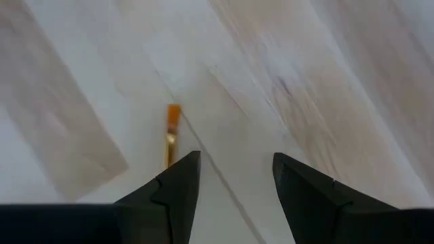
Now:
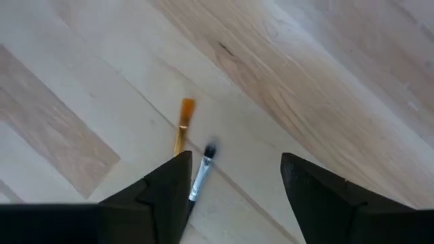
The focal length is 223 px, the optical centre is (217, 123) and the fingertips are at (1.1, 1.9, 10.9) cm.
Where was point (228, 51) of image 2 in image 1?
[286, 89]
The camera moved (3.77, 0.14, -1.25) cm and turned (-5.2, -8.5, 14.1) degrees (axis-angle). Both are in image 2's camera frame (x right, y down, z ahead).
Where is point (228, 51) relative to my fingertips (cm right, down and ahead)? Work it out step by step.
In image 1: (286, 89)
Lens distortion: small
Without the rotation = (286, 89) rotated by (5.2, 8.5, -14.1) degrees = (312, 44)
Parallax in x = 312 - 228 = 84 px
Pixels from centre = 312 - 217 = 95 px
Depth = (focal length × move right - pixels from centre × move ahead) / parallax = (223 × 3.77 - 95 × (-1.25)) / 84 = (840.71 - (-118.75)) / 84 = 959.46 / 84 = 11.4 cm
Right of the camera = (x - centre x) × depth / focal length = (228 - 217) × 11.4 / 223 = 0.6 cm
Down from the camera = (y - centre y) × depth / focal length = (51 - 123) × 11.4 / 223 = -3.7 cm
From the fingertips = (right, down, depth) - fingertips = (0.6, -3.7, 11.4) - (1.1, 1.9, 10.9) = (-0.5, -5.6, 0.5) cm
Would closing now pinch that exact spot? no
